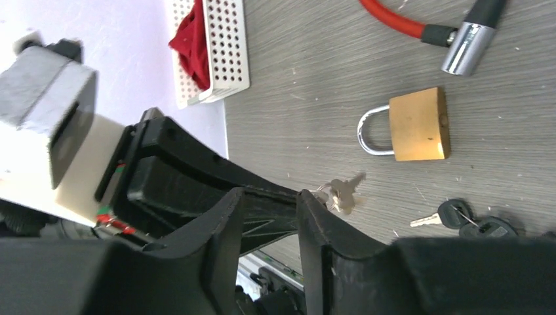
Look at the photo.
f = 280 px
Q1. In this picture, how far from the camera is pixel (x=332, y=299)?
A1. 0.063 m

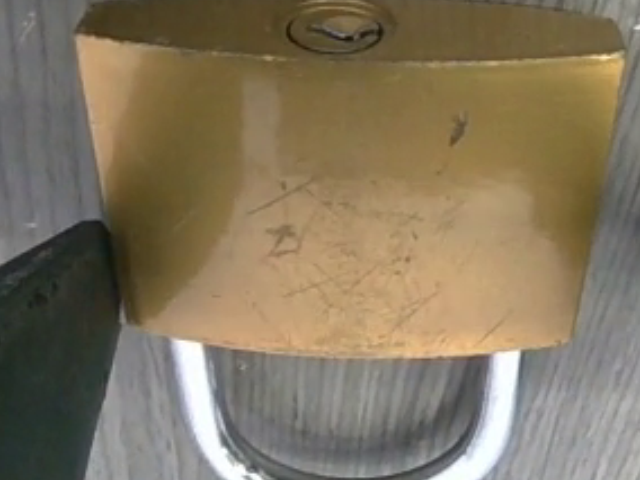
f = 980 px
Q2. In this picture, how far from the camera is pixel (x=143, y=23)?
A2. 0.119 m

